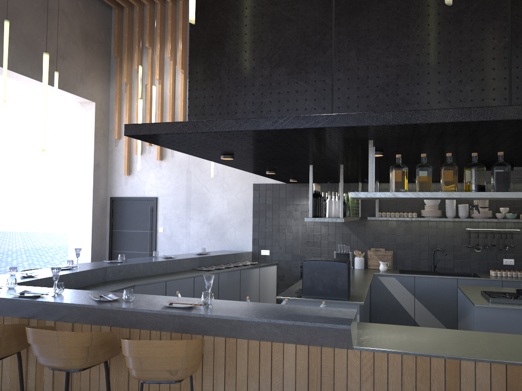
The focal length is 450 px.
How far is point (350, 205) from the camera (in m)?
6.765
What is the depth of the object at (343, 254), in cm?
740.9
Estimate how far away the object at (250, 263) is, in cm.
762.6
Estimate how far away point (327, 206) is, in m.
5.630
